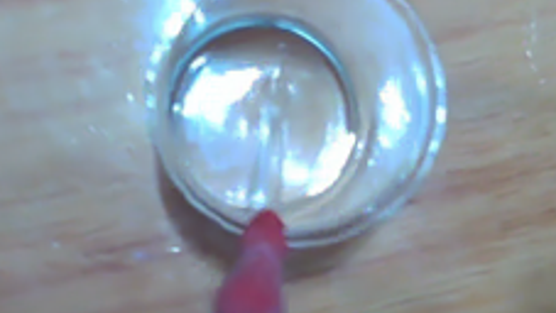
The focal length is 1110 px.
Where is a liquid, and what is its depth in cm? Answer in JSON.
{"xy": [268, 135], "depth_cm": 34.7}
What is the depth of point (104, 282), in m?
0.351
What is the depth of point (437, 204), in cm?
34.7
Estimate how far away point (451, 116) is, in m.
0.349
